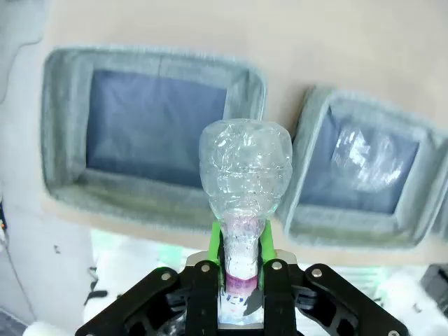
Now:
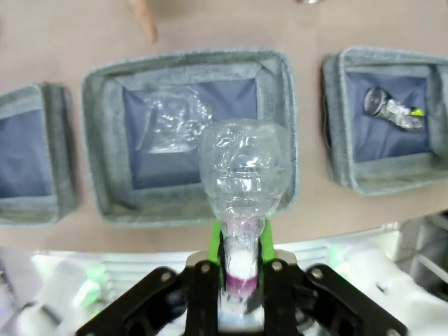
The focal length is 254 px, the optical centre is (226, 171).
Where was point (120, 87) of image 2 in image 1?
[326, 103]
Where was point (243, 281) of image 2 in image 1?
moved
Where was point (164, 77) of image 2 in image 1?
[365, 112]
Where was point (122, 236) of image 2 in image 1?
hidden
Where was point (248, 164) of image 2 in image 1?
moved
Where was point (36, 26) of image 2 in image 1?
out of view
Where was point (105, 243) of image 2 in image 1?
hidden
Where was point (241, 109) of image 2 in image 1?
[403, 161]
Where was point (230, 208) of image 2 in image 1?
moved
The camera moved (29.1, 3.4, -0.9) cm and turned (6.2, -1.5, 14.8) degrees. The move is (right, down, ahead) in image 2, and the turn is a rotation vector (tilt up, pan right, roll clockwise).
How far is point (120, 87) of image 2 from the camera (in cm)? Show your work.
In image 1: (326, 103)
Lens distortion: too large to triangulate
Estimated depth: about 35.2 cm
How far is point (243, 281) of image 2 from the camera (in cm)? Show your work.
In image 1: it moved, so can't triangulate
Estimated depth: about 12.9 cm
